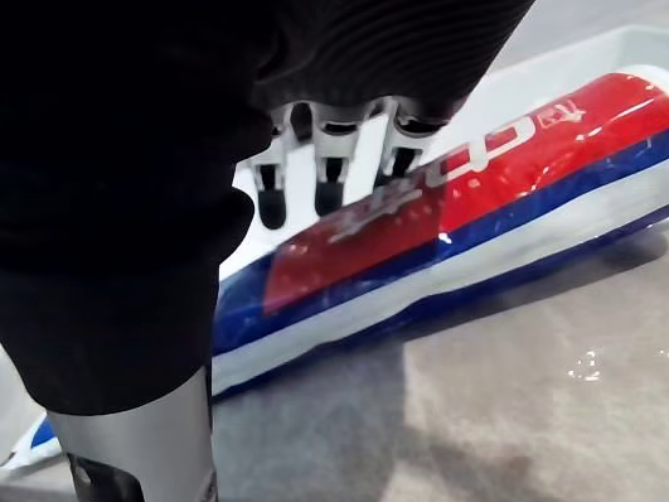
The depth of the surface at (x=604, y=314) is 0.118 m.
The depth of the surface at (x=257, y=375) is 0.139 m.
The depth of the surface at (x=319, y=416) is 0.117 m.
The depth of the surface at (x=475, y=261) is 0.122 m.
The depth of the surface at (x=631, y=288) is 0.123 m.
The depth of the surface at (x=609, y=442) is 0.087 m.
